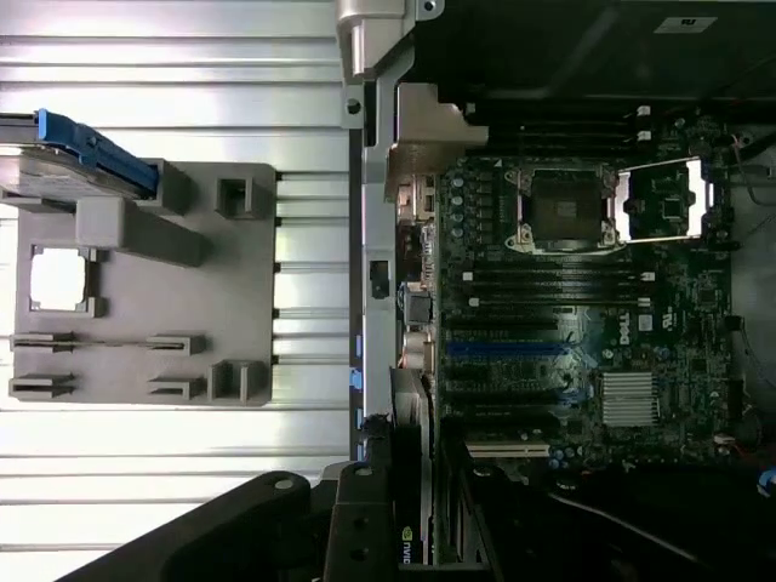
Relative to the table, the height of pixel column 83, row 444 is zero centimetres.
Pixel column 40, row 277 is three centimetres above the table.
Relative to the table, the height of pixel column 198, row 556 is thirty-three centimetres.
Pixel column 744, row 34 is eleven centimetres above the table.
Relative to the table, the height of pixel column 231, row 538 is thirty-two centimetres.
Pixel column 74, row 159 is fourteen centimetres above the table.
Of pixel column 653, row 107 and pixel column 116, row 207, pixel column 653, row 107 is lower.
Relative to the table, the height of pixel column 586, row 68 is six centimetres.
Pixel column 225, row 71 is zero centimetres above the table.
